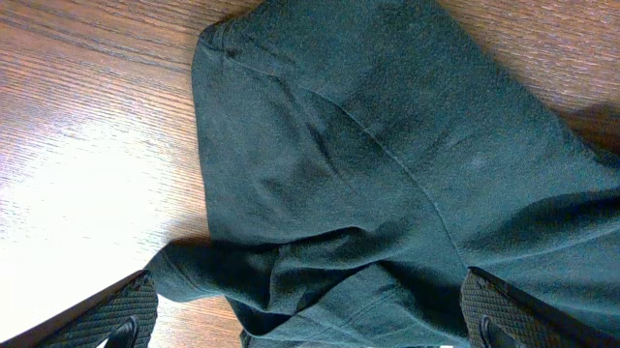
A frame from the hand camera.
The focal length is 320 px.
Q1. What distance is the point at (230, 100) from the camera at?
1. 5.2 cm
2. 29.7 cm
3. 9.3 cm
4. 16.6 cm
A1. 4

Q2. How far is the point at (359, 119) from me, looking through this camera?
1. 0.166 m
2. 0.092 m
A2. 1

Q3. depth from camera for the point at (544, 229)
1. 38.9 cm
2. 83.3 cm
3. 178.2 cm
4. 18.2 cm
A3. 4

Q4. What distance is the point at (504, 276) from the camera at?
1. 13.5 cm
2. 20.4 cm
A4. 2

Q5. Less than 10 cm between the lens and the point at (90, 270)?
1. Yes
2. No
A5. 2

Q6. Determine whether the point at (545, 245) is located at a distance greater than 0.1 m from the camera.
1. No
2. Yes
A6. 2

